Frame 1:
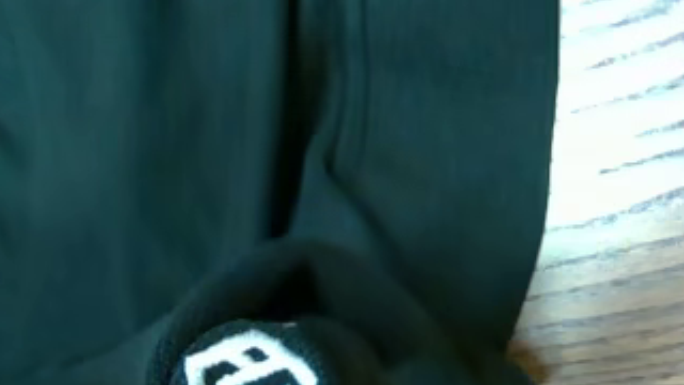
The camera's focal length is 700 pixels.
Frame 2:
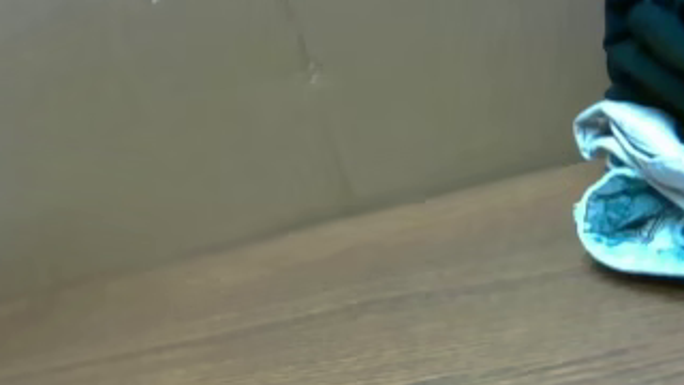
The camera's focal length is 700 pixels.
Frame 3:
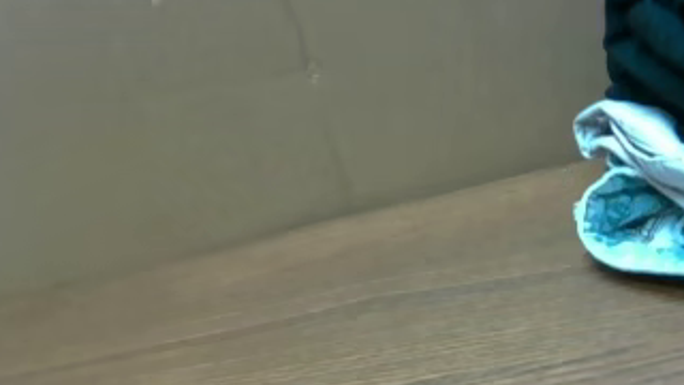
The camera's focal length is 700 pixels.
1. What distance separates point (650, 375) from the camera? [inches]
approximately 14.1 inches
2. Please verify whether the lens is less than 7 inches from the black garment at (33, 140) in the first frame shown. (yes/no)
no
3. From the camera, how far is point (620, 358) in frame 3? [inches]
approximately 14.8 inches
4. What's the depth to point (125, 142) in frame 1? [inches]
approximately 9.2 inches
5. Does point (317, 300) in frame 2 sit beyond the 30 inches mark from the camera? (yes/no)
no
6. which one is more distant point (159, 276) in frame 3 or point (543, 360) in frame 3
point (159, 276) in frame 3
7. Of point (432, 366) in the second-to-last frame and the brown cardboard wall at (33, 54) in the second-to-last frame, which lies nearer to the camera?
point (432, 366) in the second-to-last frame
